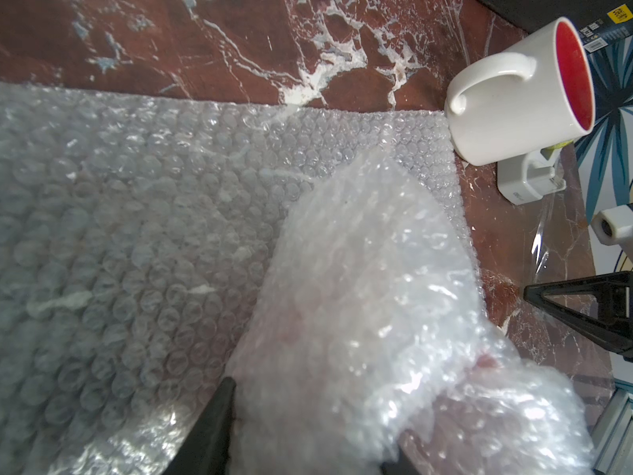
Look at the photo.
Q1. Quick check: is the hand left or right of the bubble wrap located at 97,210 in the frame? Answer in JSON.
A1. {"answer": "right"}

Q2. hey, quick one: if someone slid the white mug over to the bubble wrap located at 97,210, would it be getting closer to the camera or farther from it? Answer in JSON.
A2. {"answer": "closer"}

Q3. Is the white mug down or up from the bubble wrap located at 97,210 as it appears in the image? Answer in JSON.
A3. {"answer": "up"}

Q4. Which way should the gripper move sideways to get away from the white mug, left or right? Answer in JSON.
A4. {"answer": "left"}

